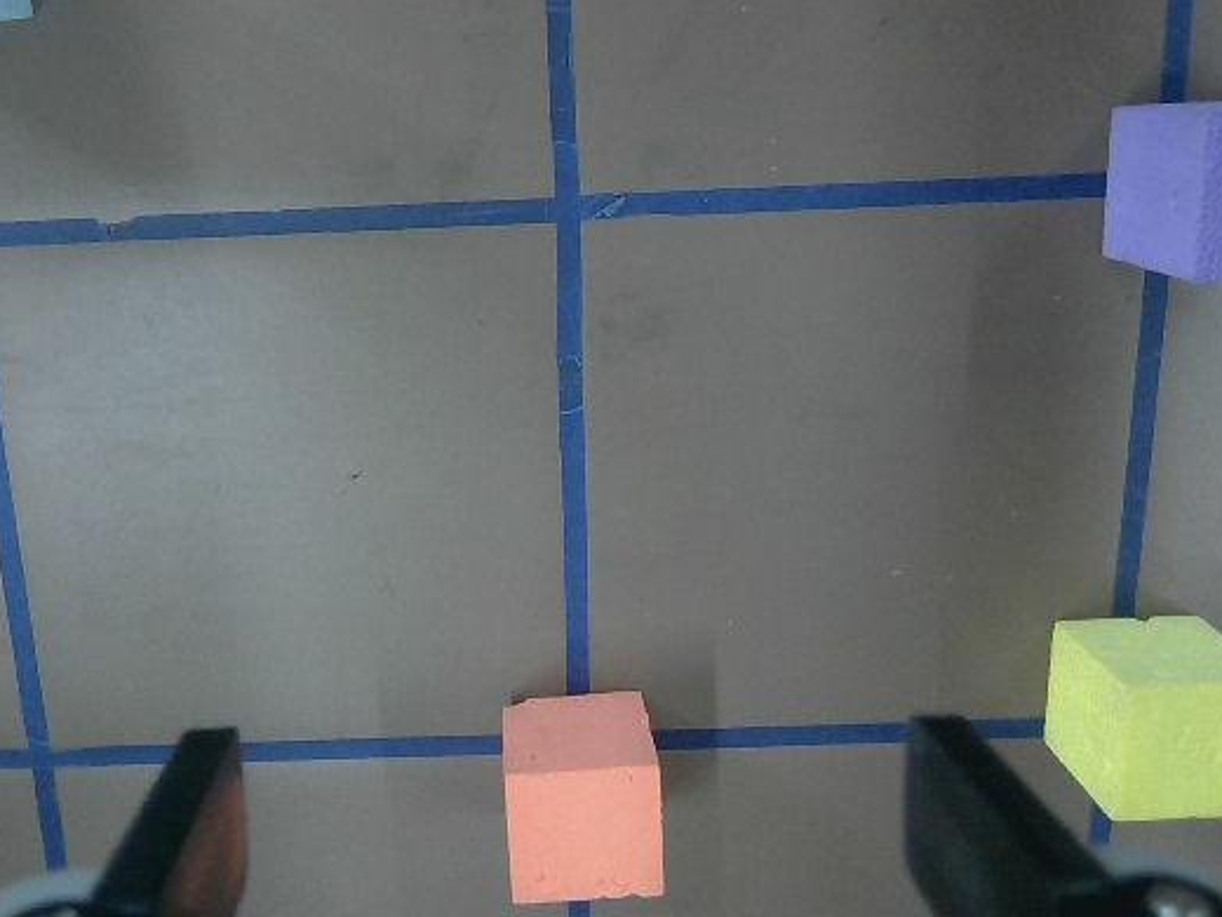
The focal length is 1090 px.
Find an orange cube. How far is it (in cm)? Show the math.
Pixel: (579, 753)
Opposite edges: (505, 802), (658, 792)
Size in pixels = √((658 − 505)² + (802 − 792)²) = 153 px
Actual size ≈ 6.0 cm
Depth = focal length × actual size / size in pixels = 1090 × 6.0 / 153 = 42.7 cm
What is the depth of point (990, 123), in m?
0.430
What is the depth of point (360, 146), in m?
0.437
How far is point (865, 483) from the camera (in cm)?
46.4
